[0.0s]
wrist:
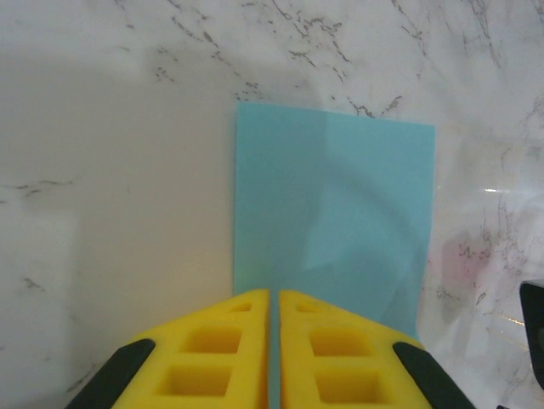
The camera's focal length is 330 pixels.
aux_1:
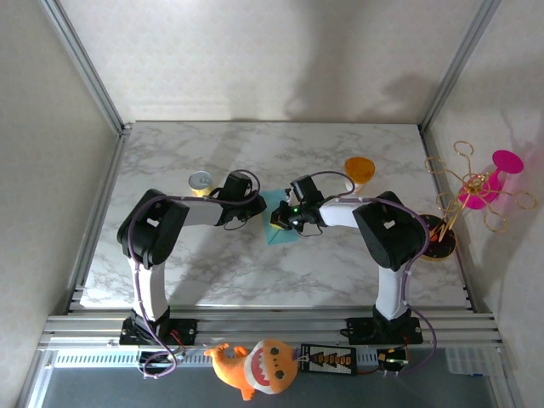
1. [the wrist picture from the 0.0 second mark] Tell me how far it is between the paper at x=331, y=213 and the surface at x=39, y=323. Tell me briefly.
I'd say 8.0 cm.
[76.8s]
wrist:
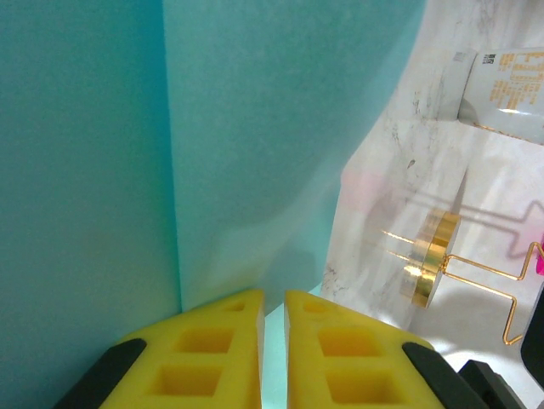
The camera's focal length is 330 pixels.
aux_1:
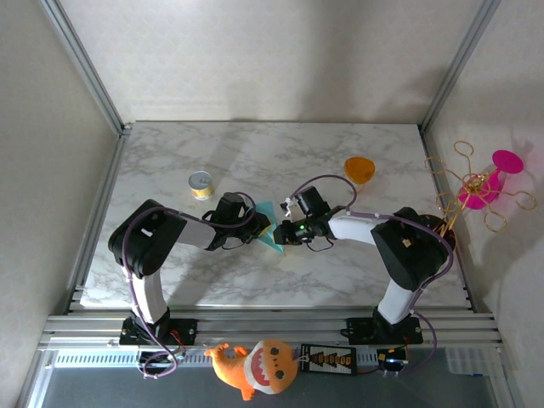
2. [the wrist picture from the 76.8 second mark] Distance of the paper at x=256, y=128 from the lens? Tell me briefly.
I'd estimate 7.4 cm.
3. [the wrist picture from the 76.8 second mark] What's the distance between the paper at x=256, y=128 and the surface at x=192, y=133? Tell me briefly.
~1.7 cm
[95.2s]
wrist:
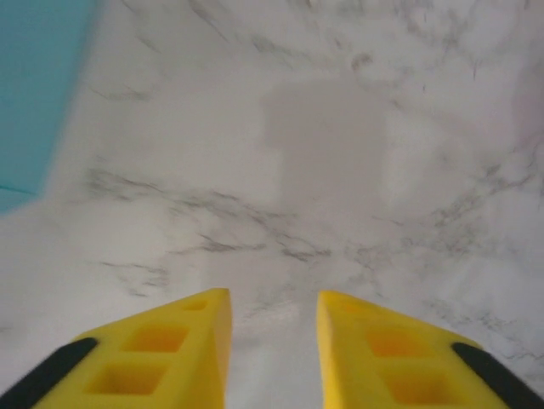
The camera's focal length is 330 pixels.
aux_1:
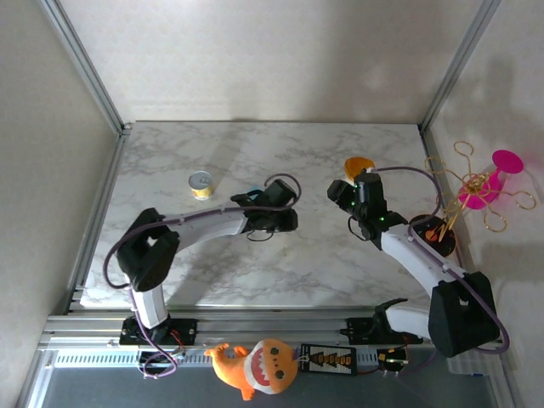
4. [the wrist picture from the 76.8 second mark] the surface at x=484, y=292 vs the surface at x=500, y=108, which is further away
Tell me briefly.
The surface at x=484, y=292 is more distant.
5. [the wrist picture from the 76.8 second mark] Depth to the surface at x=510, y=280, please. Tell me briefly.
That's 55.7 cm.
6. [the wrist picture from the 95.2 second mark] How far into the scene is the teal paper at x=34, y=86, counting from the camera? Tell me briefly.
It's roughly 12.6 cm from the lens.
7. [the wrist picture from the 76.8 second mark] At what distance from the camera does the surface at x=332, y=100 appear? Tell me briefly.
9.6 cm or so.
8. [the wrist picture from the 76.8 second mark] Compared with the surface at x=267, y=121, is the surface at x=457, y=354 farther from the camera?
Yep.
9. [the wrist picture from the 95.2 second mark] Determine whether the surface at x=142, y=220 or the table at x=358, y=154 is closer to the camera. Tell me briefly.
Should be the surface at x=142, y=220.
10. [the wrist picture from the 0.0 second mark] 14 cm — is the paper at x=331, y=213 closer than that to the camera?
Yep.
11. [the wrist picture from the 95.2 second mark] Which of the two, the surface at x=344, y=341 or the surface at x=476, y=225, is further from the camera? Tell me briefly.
The more distant is the surface at x=476, y=225.
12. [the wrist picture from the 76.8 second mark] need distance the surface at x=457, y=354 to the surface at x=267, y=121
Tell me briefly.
Somewhere around 69.0 cm.
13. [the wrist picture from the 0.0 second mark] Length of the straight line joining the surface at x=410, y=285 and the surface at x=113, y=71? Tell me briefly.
approx 13.7 cm
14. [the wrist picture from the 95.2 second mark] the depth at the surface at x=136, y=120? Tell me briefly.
It's roughly 14.1 cm from the lens.
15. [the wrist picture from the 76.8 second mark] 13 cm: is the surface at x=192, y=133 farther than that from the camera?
Nope.
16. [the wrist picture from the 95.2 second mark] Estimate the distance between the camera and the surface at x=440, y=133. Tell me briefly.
21.0 cm, roughly.
